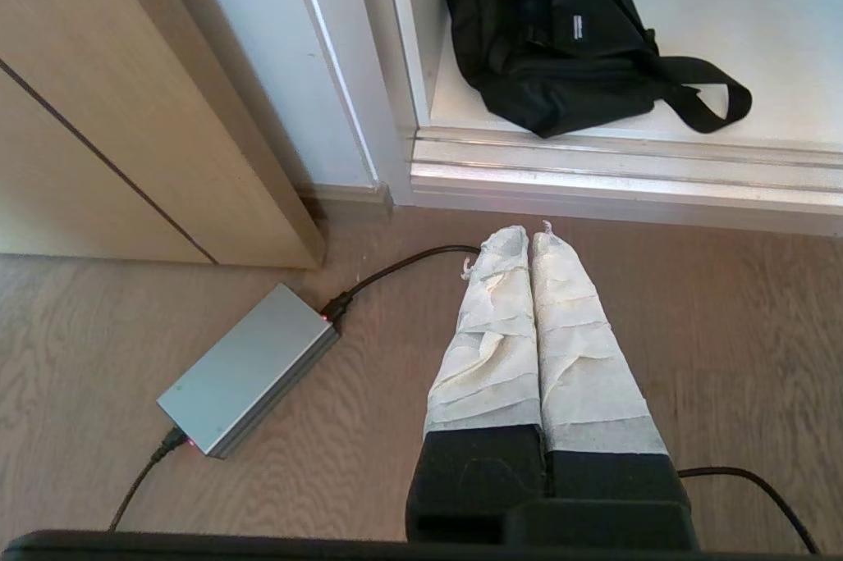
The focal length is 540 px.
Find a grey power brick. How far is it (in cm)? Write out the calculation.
Position in the image: (248, 370)
Opposite edges: (184, 434), (311, 307)
Apparent span = sqrt((311 - 184)^2 + (434 - 307)^2) = 180 px
True span: about 21.7 cm
Distance from the camera = focal length * true span / apparent span = 540 * 21.7 / 180 = 65.1 cm
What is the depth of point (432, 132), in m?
0.820
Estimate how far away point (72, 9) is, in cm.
37.5
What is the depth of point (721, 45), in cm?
86.2
